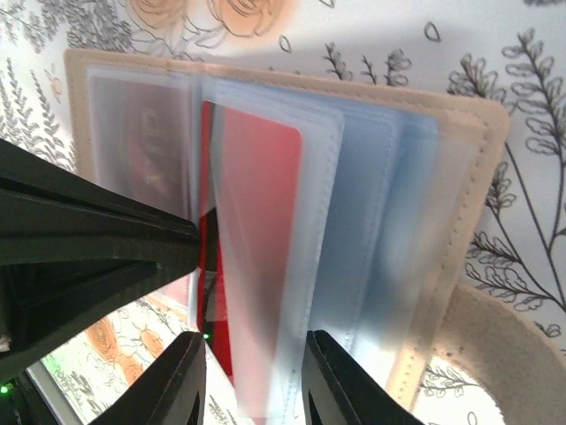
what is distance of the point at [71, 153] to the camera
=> approx. 18.5 cm
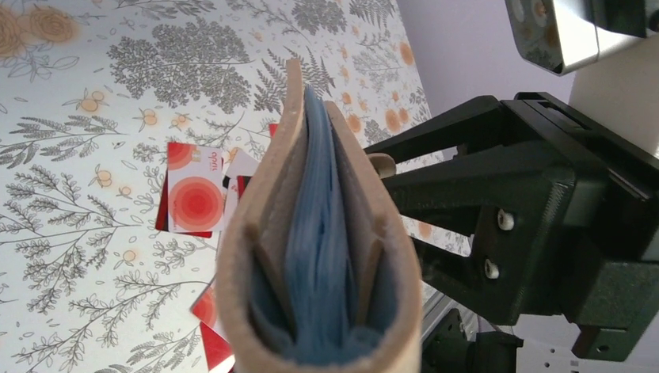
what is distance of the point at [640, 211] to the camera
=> approx. 9.1 cm
